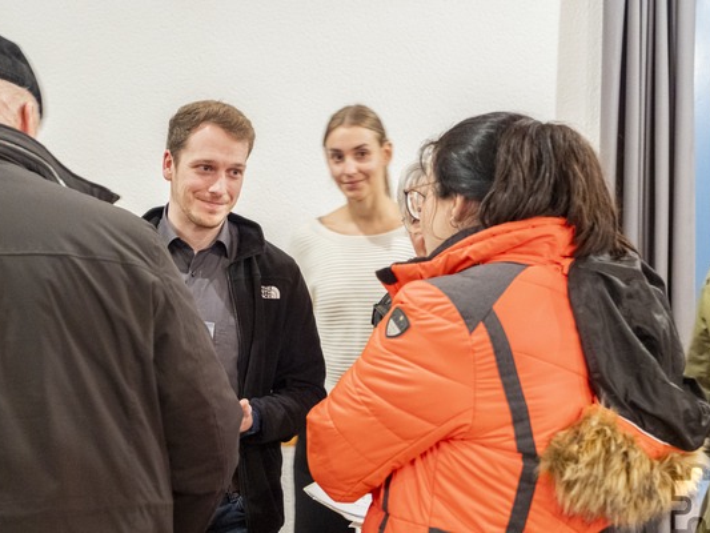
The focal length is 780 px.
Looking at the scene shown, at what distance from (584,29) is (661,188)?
0.66 meters

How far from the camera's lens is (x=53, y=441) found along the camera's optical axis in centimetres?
111

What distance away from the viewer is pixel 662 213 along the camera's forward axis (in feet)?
8.96

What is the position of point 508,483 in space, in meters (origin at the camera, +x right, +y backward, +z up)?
(0.25, -1.29, -0.36)

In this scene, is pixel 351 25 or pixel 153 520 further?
pixel 351 25

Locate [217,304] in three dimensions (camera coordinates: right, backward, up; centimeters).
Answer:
(-35, -201, -10)

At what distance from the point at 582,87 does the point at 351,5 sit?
91 cm

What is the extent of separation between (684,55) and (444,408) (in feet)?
6.59

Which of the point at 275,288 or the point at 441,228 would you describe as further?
the point at 275,288

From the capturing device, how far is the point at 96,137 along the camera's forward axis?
2.99 meters

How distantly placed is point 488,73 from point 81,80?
1.54 m

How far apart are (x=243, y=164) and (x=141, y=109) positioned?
40.4 inches

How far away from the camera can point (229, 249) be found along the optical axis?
207 cm

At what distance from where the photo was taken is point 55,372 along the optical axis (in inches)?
43.7

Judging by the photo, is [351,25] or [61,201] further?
[351,25]

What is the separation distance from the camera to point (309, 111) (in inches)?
116

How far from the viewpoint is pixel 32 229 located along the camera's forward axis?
1.11 m

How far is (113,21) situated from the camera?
296 centimetres

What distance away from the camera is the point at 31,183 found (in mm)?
1146

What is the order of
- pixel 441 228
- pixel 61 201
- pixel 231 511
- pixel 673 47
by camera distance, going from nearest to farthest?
pixel 61 201 → pixel 441 228 → pixel 231 511 → pixel 673 47

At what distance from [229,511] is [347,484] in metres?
0.62

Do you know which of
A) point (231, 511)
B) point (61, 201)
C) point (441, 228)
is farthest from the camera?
point (231, 511)

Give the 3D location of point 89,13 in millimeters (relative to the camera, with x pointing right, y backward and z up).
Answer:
(-1009, -2964, 961)
